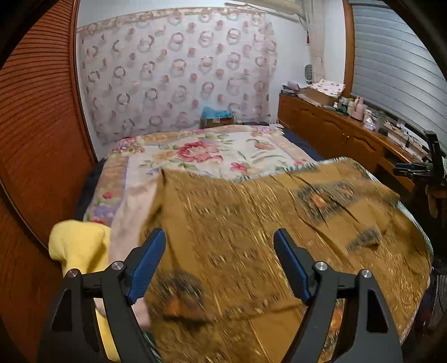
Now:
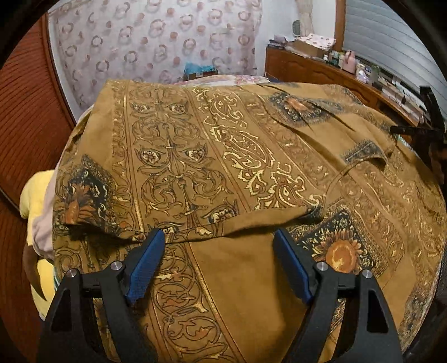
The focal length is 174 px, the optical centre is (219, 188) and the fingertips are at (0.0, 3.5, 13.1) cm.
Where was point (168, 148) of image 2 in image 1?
[231, 252]
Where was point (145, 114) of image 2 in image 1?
[209, 219]
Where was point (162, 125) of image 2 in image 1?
[223, 230]
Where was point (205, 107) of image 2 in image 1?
[252, 210]
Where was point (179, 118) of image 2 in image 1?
[234, 221]
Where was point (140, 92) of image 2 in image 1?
[198, 191]
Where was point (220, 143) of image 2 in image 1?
[265, 246]
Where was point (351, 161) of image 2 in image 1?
[352, 249]
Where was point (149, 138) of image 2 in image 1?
[216, 244]
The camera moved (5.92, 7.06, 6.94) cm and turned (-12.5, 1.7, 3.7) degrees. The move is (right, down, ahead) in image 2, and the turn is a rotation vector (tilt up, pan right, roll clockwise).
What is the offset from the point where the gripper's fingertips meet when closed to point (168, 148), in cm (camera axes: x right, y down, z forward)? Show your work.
In image 1: (231, 252)
Lens distortion: too large to triangulate
Depth by eye ≈ 15.1 cm
Right of the camera ≈ -4.6 cm
Down from the camera ≈ -3.6 cm
Offset = (right, down, depth) − fingertips = (-4.6, -3.6, 15.1) − (0.0, 3.5, 13.1) = (-4.6, -7.1, 2.0) cm
Would the fingertips close on that exact spot? no
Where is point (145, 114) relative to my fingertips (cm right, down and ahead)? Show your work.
In image 1: (209, 219)
Lens distortion: too large to triangulate
Depth by eye ≈ 15.6 cm
Right of the camera ≈ -7.6 cm
Down from the camera ≈ -7.6 cm
Offset = (right, down, depth) − fingertips = (-7.6, -7.6, 15.6) − (0.0, 3.5, 13.1) = (-7.6, -11.1, 2.5) cm
Would the fingertips close on that exact spot? no
